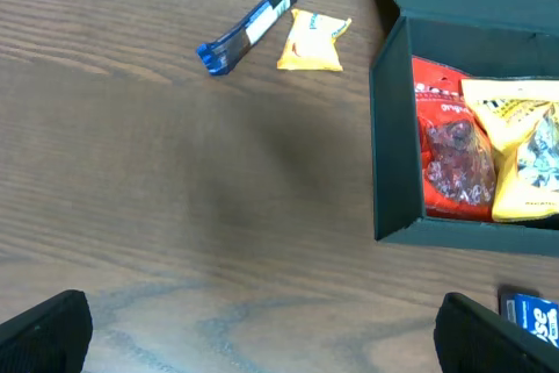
**In this picture, how far from the camera is the yellow bag at (310, 55) in m?**
0.364 m

**How deep is the dark blue snack packet at (219, 52) relative to the fingertips, in the gripper's pointing direction in m?**
0.298 m

**whats the distance gripper tips -> the red bag at (459, 179)
(Unit: m)**
0.275 m

**Should the TCP slide left or right to align with the dark blue snack packet at (219, 52)?**
left

**Relative to the gripper, is the yellow bag at (310, 55) on the left? True or false?**
false

